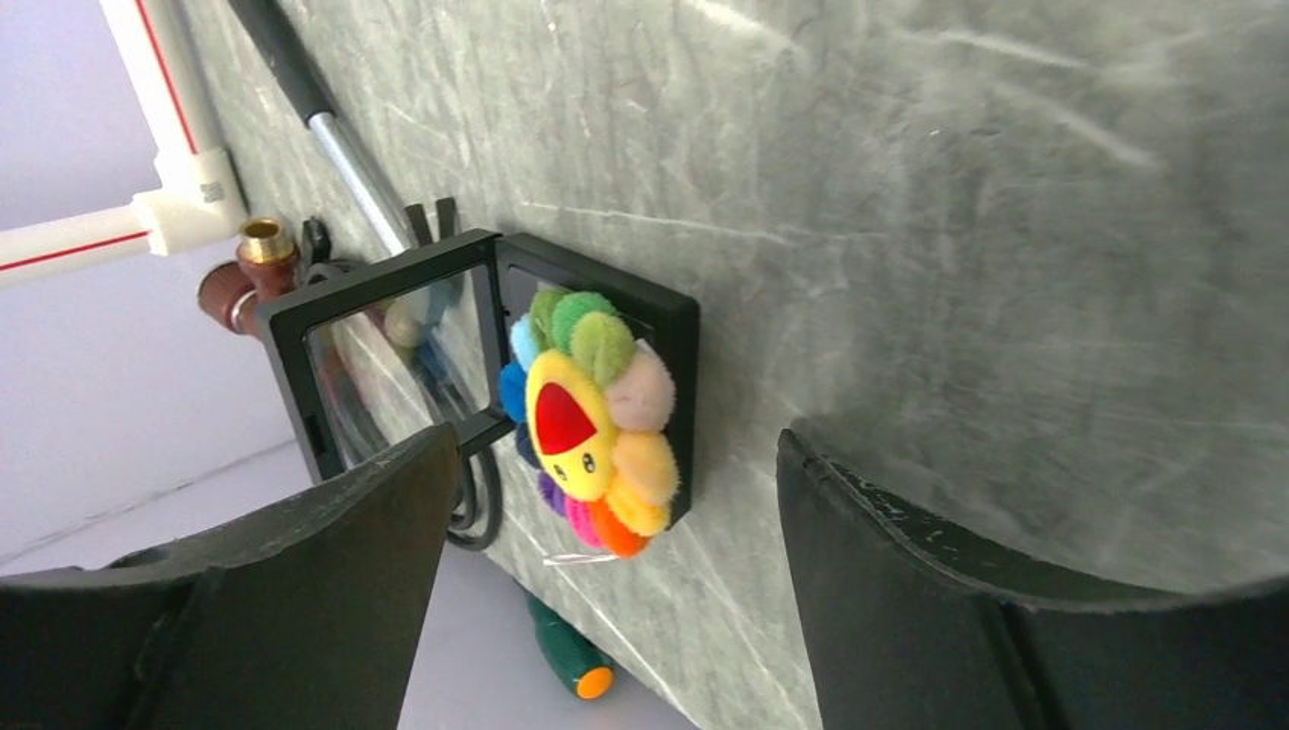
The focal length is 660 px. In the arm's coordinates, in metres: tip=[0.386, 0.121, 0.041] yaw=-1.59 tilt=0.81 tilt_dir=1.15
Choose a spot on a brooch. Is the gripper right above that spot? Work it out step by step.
Brooch: at (593, 418)
Spot straight below the gripper: (634, 434)
Gap right in the image ≈ -0.010 m
Gap up in the image ≈ 0.002 m
Image right, in the arm's axes = (cos(yaw), sin(yaw)) = (cos(-1.59), sin(-1.59)) = (-0.019, -1.000)
Image up, in the arm's axes = (-sin(yaw), cos(yaw)) = (1.000, -0.019)
Move = gap right × image right + gap up × image up = -0.010 × (-0.019, -1.000) + 0.002 × (1.000, -0.019) = (0.002, 0.010) m
New position = tip + move = (0.386, 0.121) + (0.002, 0.010) = (0.388, 0.131) m
Length of the move = √(0.002² + 0.010²) = 0.010 m
Lined up (within 0.02 m)? 0.010 < 0.02, so yes
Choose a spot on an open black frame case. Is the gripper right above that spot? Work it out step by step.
Open black frame case: at (456, 335)
Spot straight below the gripper: (634, 434)
Gap right in the image ≈ -0.112 m
Gap up in the image ≈ -0.029 m (as if seen from straight overhead; perspective puts the point's pixel above the landing spot)
Image right, in the arm's axes = (cos(yaw), sin(yaw)) = (cos(-1.59), sin(-1.59)) = (-0.019, -1.000)
Image up, in the arm's axes = (-sin(yaw), cos(yaw)) = (1.000, -0.019)
Move = gap right × image right + gap up × image up = -0.112 × (-0.019, -1.000) + (-0.029) × (1.000, -0.019) = (-0.027, 0.113) m
New position = tip + move = (0.386, 0.121) + (-0.027, 0.113) = (0.359, 0.234) m
Length of the move = √((-0.027)² + 0.113²) = 0.116 m
Lined up (within 0.02 m)? 0.116 ≥ 0.02, so no
